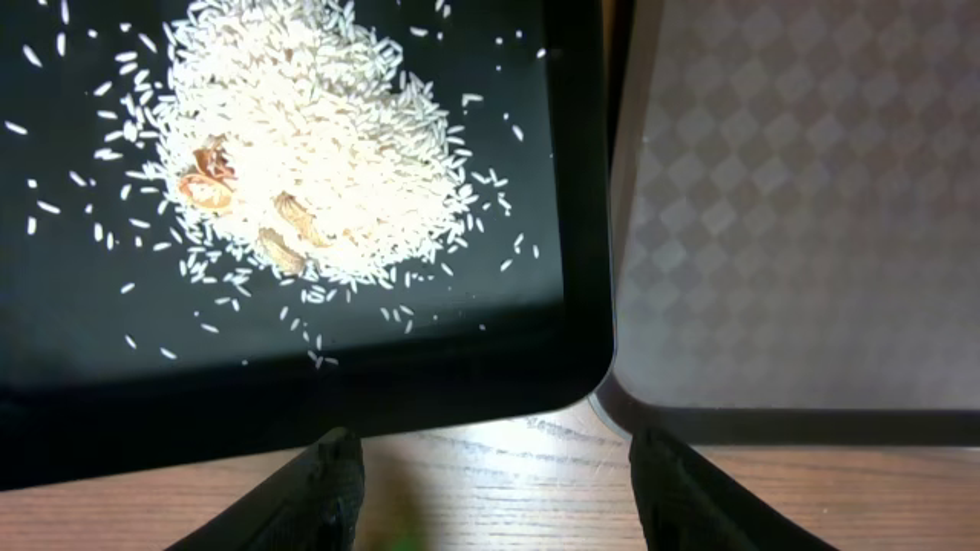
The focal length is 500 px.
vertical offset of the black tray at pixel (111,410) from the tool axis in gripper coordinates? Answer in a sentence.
It's 7.1cm down.
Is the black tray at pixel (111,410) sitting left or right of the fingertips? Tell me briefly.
Left, no doubt.
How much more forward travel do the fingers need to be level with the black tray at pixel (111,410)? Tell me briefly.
The black tray at pixel (111,410): 9.2cm.
